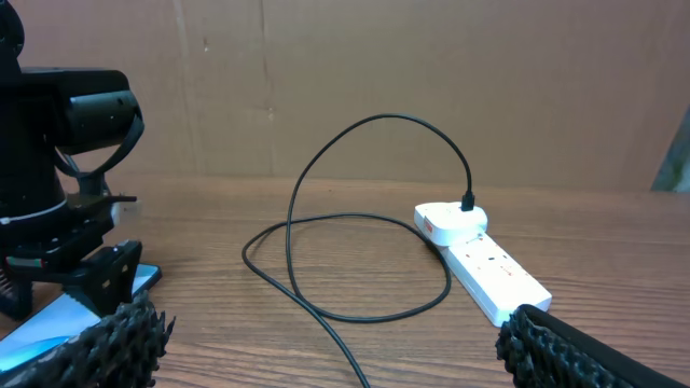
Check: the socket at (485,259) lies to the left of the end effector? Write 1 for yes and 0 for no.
0
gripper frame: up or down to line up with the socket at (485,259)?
Down.
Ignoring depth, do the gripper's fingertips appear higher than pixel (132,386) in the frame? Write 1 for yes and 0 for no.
1.
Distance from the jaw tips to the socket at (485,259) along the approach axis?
23.7 centimetres.
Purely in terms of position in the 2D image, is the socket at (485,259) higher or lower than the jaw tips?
Higher.
